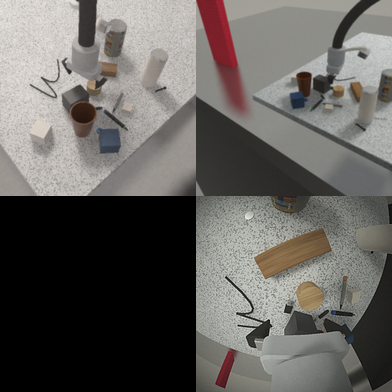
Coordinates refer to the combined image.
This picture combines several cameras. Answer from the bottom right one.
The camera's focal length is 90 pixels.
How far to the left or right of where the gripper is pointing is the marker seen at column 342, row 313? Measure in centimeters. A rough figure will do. 13 cm right
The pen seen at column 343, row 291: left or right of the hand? Right
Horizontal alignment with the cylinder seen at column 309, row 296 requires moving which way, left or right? Right
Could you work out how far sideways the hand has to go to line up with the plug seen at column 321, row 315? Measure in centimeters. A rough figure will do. 7 cm right
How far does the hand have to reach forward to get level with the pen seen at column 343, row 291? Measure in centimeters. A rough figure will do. 5 cm
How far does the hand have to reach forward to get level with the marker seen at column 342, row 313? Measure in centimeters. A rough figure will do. 5 cm
